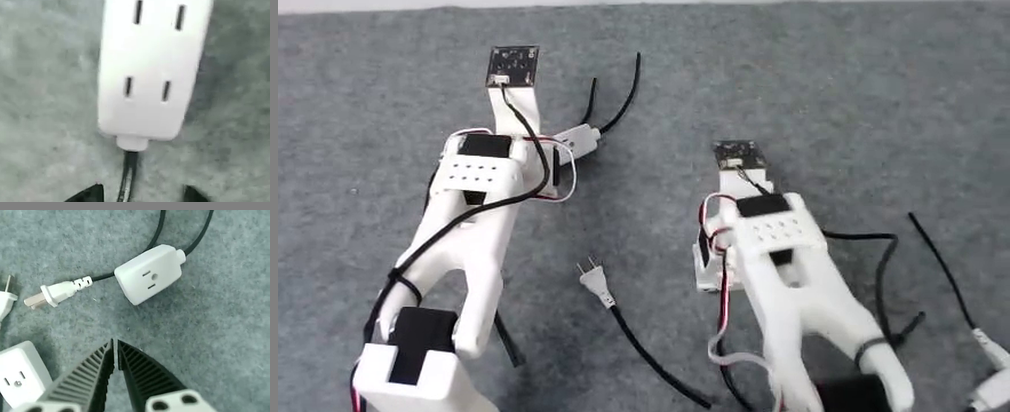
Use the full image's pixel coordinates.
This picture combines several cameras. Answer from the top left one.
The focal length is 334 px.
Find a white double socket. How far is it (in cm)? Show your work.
Position in the image: (152, 58)
Opposite edges: (99, 56), (196, 72)
Size in the image = √((196 − 99)² + (72 − 56)²) = 98 px
Actual size ≈ 3.0 cm
Depth = focal length × actual size ÷ size in the image = 334 × 3.0 ÷ 98 = 10.2 cm
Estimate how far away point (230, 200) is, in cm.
14.3
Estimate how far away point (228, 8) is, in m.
0.112
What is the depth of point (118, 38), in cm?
9.7
